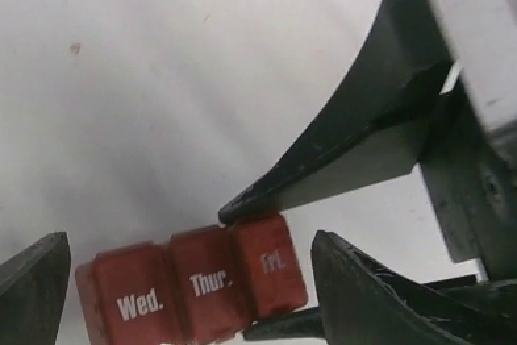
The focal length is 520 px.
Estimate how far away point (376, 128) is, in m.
0.142
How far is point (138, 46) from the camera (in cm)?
23.4
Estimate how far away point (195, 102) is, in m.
0.243
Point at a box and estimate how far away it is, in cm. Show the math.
Pixel: (191, 290)
Opposite edges: (198, 229), (226, 339)
Apparent span = sqrt((226 - 198)^2 + (339 - 229)^2) = 114 px
Actual span ≈ 4.1 cm
Distance = focal length * actual span / apparent span = 520 * 4.1 / 114 = 18.7 cm
